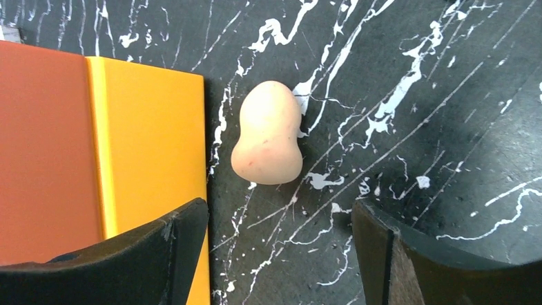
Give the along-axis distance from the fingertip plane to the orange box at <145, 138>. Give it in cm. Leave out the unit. 3.4
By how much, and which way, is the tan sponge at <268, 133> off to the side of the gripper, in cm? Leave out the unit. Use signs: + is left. 0.4
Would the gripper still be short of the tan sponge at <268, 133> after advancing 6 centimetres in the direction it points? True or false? false
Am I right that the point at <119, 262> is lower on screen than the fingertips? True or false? true
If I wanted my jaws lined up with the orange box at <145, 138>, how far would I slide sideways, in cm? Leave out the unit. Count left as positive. 7.1
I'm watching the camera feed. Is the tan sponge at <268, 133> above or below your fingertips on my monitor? above
